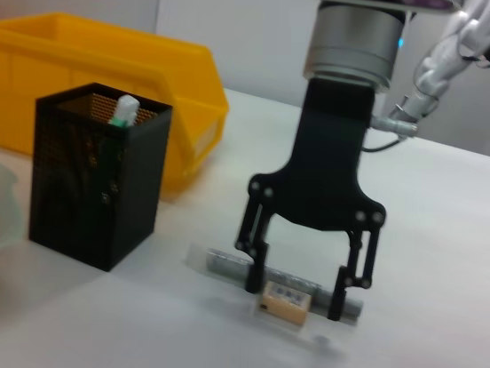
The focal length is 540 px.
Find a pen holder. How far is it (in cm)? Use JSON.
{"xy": [98, 170], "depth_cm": 35.9}
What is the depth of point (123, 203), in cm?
37.0
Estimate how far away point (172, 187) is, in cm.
51.8
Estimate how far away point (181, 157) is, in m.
0.48
